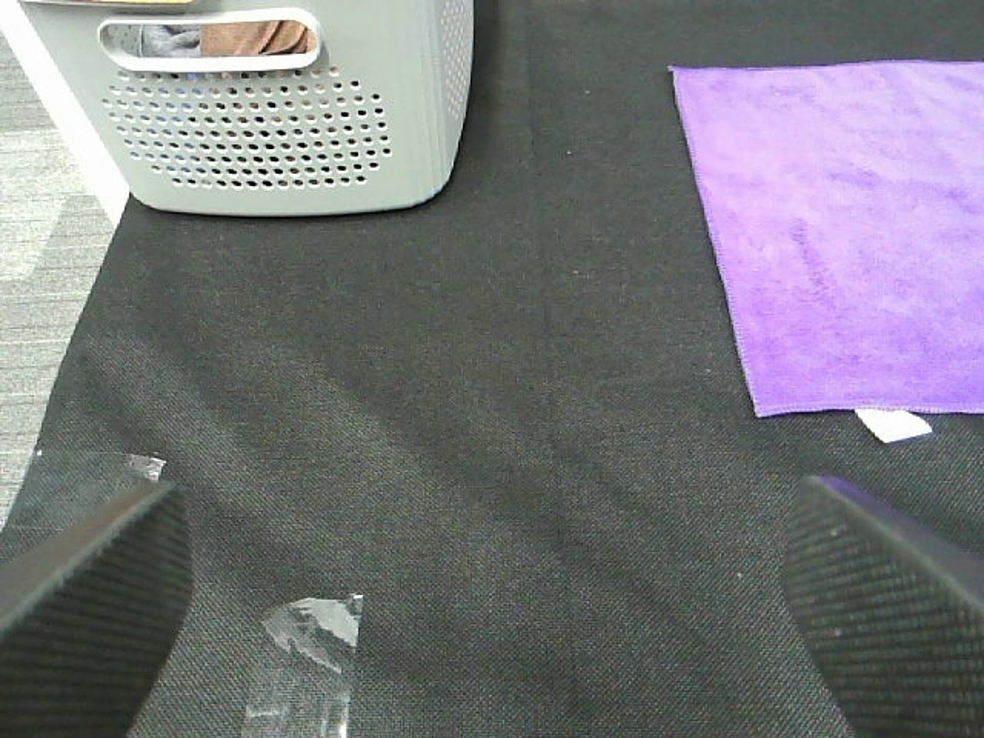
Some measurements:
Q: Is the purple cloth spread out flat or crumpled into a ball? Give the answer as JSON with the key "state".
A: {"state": "spread out flat"}
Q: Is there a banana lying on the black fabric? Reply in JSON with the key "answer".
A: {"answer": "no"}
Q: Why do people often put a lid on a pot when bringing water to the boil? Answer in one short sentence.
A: A lid traps heat, so the water boils sooner.
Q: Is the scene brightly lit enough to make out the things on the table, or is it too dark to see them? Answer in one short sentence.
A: The scene is lit well enough to make out the things on the table.
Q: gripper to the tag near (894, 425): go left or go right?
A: Right.
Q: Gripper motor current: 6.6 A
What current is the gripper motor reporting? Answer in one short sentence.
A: The gripper motor is reporting 6.6 A.
